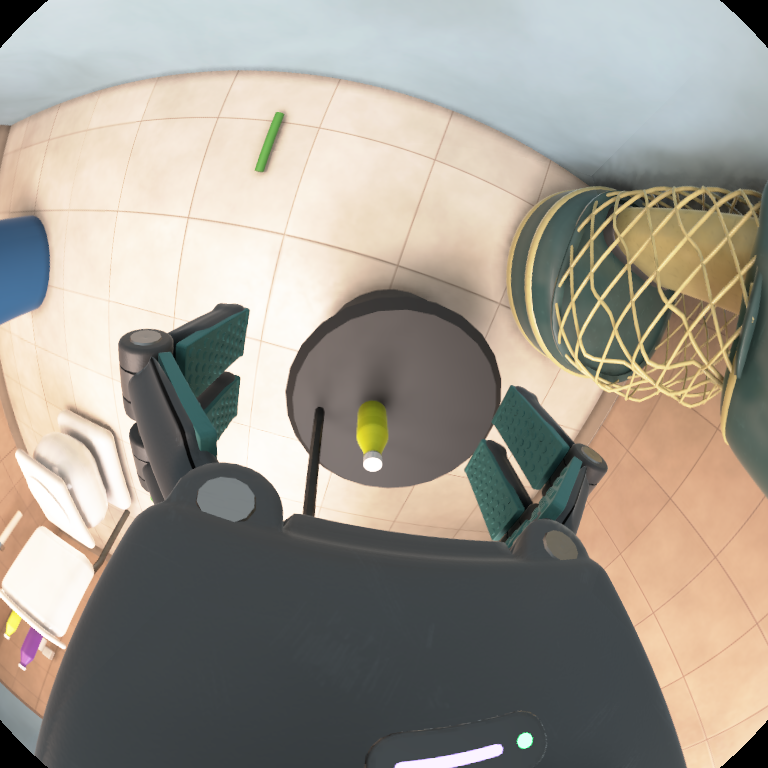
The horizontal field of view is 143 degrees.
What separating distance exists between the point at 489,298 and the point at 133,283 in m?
1.142

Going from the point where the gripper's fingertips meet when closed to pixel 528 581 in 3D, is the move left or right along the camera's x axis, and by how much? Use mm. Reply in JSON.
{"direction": "right", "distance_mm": 26}

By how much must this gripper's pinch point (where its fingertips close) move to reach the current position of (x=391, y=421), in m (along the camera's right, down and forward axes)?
(0.021, 0.069, 0.493)

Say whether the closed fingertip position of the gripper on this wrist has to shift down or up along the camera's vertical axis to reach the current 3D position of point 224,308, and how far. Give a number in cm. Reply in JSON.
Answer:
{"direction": "up", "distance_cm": 3.4}

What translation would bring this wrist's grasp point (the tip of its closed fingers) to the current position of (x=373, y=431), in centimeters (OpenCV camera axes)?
(-1.2, 7.2, 37.9)

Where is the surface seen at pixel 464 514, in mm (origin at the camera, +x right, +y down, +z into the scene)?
(352, 571, 1232)

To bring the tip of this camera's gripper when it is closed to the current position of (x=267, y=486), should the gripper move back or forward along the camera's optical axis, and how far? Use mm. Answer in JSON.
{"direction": "back", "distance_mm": 89}

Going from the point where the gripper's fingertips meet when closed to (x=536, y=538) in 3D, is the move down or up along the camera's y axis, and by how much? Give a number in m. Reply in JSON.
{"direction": "down", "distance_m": 0.021}

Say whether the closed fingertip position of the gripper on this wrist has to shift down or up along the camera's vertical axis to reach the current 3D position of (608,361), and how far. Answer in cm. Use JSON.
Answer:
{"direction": "up", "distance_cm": 5.4}

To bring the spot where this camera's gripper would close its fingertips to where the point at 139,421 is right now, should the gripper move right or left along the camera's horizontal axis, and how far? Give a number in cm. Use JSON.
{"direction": "left", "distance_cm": 4.5}

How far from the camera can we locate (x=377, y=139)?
628 mm

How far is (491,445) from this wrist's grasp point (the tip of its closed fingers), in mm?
60

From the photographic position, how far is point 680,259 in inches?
13.98

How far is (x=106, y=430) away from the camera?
3.134 feet

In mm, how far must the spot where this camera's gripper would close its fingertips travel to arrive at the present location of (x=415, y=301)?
436

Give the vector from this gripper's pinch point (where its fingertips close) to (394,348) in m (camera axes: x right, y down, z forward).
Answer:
(0.025, -0.071, 0.425)

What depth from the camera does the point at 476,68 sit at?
364 mm

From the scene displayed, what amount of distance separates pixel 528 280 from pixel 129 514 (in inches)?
80.25

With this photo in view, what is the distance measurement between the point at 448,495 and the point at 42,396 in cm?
211.8

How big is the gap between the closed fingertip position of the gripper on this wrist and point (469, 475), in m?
0.061
